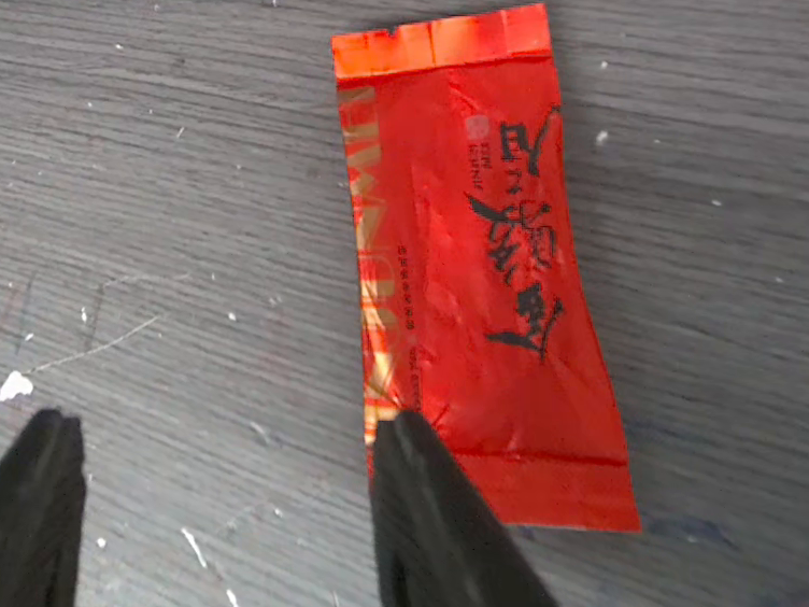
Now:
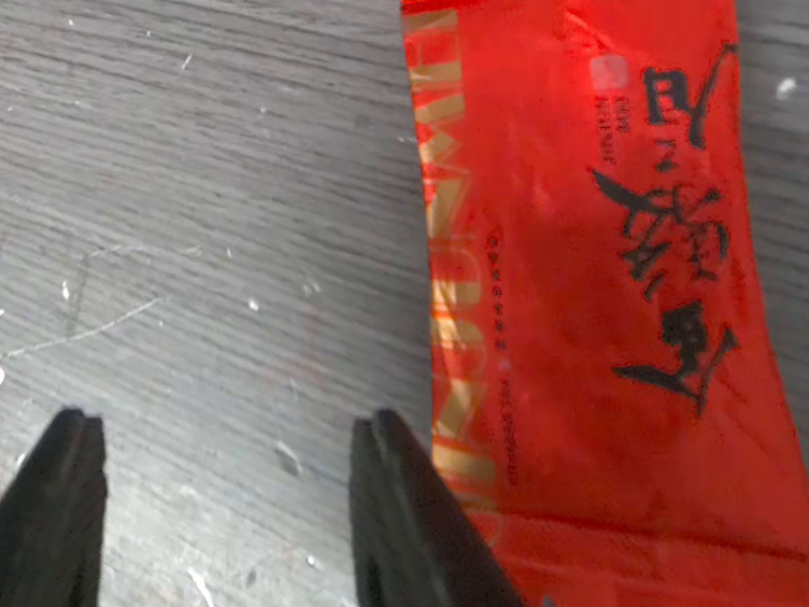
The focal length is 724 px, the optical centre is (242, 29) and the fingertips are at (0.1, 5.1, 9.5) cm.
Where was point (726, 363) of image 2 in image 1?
[558, 325]
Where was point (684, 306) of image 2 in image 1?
[530, 287]
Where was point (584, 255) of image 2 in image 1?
[464, 256]
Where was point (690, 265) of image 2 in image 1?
[532, 258]
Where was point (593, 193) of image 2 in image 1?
[469, 212]
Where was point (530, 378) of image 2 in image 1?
[429, 348]
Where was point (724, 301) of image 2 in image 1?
[556, 282]
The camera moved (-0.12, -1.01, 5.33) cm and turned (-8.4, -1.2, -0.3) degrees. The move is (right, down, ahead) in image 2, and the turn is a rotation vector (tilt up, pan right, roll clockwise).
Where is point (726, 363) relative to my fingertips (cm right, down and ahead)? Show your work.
Match in image 1: (558, 325)
Lens distortion: small
Without the rotation = (558, 325) rotated by (8.4, 1.2, 0.3) degrees = (560, 211)
Parallax in x = 560 - 726 = -166 px
Pixels from centre = 560 - 242 = 318 px
Depth = (focal length × move right - pixels from centre × move ahead) / parallax = (724 × (-0.12) - 318 × 5.33) / (-166) = (-86.88 - 1694.94) / (-166) = -1781.82 / (-166) = 10.7 cm
Right of the camera ≈ 7.2 cm
Down from the camera ≈ 4.6 cm
Offset = (right, down, depth) - fingertips = (7.2, 4.6, 10.7) - (0.1, 5.1, 9.5) = (7.1, -0.5, 1.2) cm
Would closing now pinch that exact spot? no
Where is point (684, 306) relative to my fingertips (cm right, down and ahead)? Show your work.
Match in image 1: (530, 287)
Lens distortion: small
Without the rotation = (530, 287) rotated by (8.4, 1.2, 0.3) degrees = (535, 176)
Parallax in x = 535 - 684 = -149 px
Pixels from centre = 535 - 242 = 293 px
Depth = (focal length × move right - pixels from centre × move ahead) / parallax = (724 × (-0.12) - 293 × 5.33) / (-149) = (-86.88 - 1561.69) / (-149) = -1648.57 / (-149) = 11.1 cm
Right of the camera ≈ 6.8 cm
Down from the camera ≈ 4.0 cm
Offset = (right, down, depth) - fingertips = (6.8, 4.0, 11.1) - (0.1, 5.1, 9.5) = (6.7, -1.1, 1.6) cm
Would closing now pinch that exact spot? no
